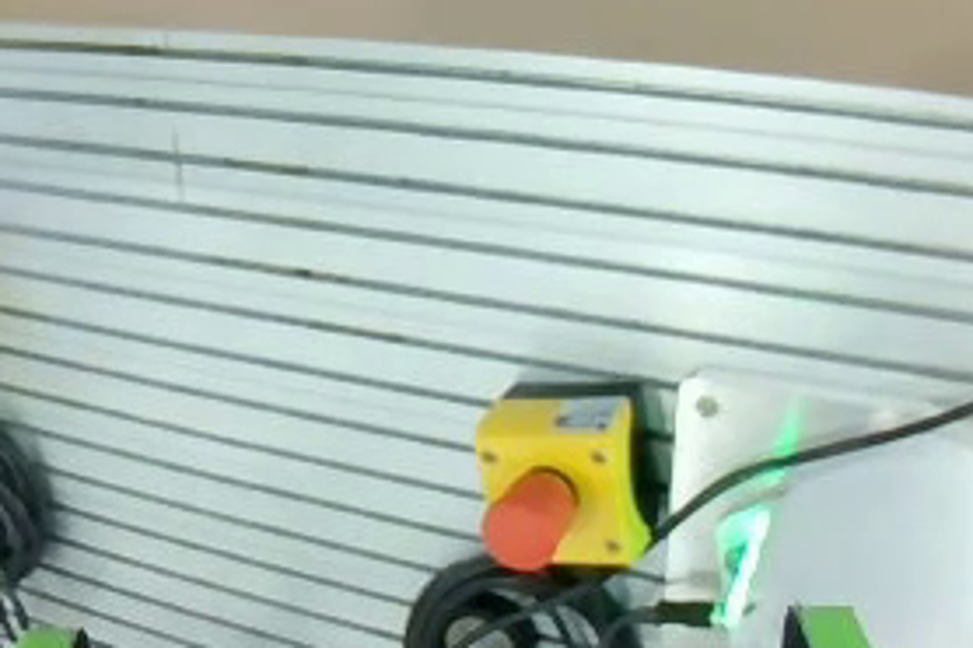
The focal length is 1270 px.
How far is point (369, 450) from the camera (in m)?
0.725
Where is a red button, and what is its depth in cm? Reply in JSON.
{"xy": [526, 523], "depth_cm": 57.0}
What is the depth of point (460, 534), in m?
0.722
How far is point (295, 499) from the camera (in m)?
0.769
